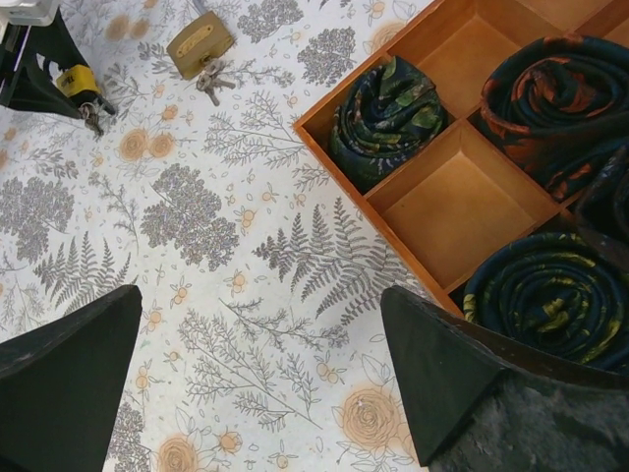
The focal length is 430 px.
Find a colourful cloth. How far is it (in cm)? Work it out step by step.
Position in the image: (573, 92)
Endpoints: (517, 52), (619, 146)
Span in pixels = √((619 - 517)² + (146 - 52)²) = 139 px
Physical span ≈ 7.9 cm
Distance = focal length × physical span / span in pixels = 430 × 7.9 / 139 = 24.4 cm
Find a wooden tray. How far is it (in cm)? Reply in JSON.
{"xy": [457, 204], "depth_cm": 31.5}
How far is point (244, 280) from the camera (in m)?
0.377
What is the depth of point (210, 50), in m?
0.446
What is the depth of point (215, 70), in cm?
44.4
